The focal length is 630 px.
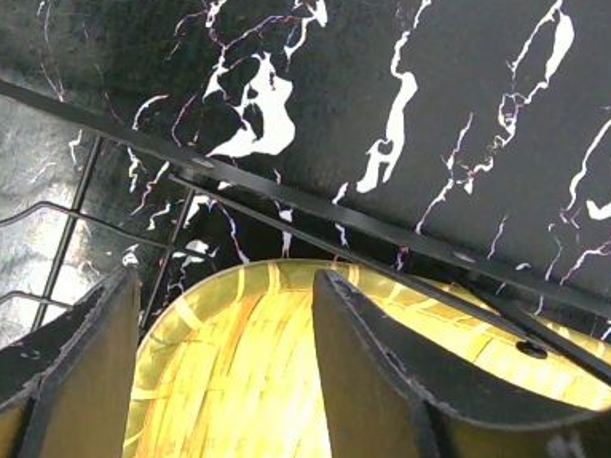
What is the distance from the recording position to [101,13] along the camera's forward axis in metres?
0.223

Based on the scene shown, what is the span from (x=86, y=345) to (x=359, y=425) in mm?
43

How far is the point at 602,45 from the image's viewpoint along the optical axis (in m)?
0.281

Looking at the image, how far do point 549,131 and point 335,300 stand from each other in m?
0.199

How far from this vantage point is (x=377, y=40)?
0.254m

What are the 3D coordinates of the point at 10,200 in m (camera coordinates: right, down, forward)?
(-0.114, -0.011, 0.230)

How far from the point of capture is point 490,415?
0.221ft

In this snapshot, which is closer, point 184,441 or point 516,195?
point 184,441

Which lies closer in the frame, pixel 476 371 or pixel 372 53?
pixel 476 371

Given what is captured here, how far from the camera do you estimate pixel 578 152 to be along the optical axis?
29.0cm

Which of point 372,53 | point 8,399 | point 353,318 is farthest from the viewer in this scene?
point 372,53

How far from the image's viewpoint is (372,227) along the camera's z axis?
0.886 feet

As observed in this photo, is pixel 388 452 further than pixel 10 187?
No

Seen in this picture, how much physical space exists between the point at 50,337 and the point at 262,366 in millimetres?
144

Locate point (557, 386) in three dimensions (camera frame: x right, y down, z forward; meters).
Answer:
(0.095, 0.060, 0.254)

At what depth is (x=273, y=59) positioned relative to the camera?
0.802ft

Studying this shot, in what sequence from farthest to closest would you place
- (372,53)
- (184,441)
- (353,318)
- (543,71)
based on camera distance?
(543,71) → (372,53) → (184,441) → (353,318)

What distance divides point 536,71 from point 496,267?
0.086 meters

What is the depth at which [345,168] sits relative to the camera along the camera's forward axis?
0.862ft

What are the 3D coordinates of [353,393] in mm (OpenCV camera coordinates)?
(7, 26, 103)

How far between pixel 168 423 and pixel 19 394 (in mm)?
154

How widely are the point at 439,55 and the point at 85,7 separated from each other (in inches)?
5.63

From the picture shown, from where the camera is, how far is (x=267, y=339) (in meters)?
0.227
